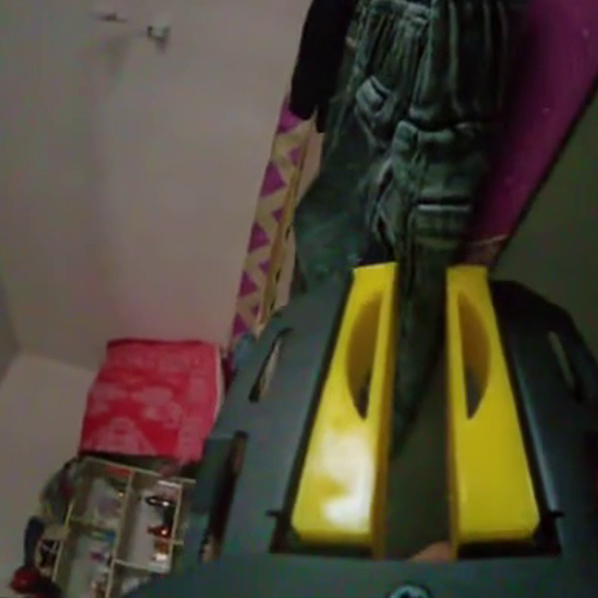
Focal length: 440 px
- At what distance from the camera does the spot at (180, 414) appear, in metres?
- 3.812 metres
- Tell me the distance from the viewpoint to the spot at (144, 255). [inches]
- 141.1 inches
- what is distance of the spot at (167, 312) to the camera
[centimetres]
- 398.9 centimetres
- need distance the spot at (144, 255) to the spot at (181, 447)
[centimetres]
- 158.7 centimetres
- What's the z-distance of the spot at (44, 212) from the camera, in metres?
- 3.362 metres
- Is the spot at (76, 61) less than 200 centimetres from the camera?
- Nope
